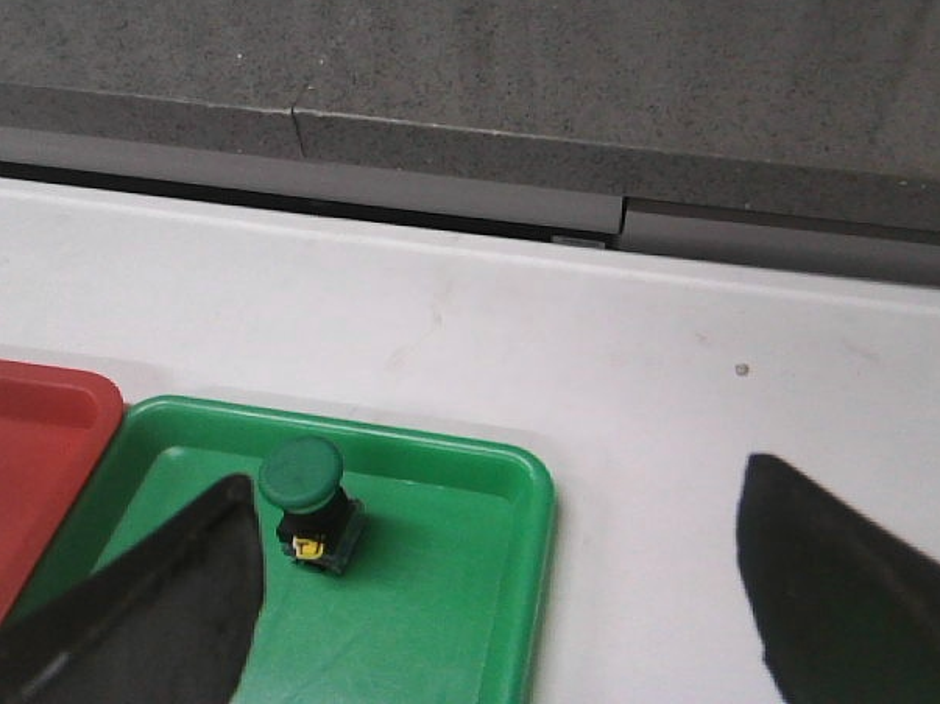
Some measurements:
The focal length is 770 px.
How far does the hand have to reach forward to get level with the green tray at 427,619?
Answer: 21 cm.
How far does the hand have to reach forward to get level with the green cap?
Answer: 21 cm.
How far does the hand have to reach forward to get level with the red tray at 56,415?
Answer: 31 cm.
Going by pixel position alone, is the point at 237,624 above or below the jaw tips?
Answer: Below.
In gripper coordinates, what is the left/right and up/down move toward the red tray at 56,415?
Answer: Left: 26 cm and down: 15 cm.
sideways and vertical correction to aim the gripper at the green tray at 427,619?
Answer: Left: 4 cm and down: 21 cm.
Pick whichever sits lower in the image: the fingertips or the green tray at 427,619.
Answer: The green tray at 427,619.
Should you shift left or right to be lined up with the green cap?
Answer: Left.
